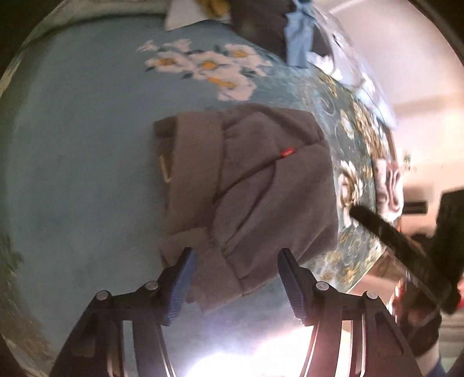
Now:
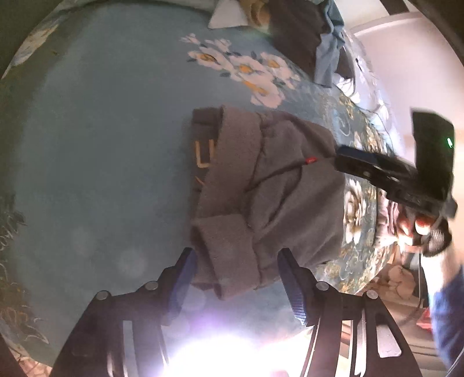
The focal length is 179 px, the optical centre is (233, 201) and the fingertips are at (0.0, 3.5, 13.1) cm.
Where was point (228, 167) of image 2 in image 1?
[189, 179]
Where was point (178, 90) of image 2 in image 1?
[139, 104]
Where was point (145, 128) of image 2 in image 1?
[111, 150]
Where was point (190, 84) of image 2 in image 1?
[151, 94]
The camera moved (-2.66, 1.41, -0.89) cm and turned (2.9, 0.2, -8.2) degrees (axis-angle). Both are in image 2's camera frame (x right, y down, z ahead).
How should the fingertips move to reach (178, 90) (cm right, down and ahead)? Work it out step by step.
Same point in image 1: (139, 104)
Lens distortion: too large to triangulate
Estimated depth: about 17.3 cm
Right of the camera: about -6.5 cm
Down from the camera: about -13.0 cm
From the fingertips = (right, down, depth) - fingertips = (-6.5, -13.0, 17.3) - (0.0, 3.5, 13.1) = (-6.5, -16.5, 4.2) cm
Between the fingers? no
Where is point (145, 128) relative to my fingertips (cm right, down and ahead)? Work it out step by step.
Same point in image 1: (111, 150)
Lens distortion: too large to triangulate
Estimated depth: about 16.0 cm
Right of the camera: about -9.3 cm
Down from the camera: about -7.7 cm
From the fingertips = (right, down, depth) - fingertips = (-9.3, -7.7, 16.0) - (0.0, 3.5, 13.1) = (-9.3, -11.2, 2.9) cm
Between the fingers? no
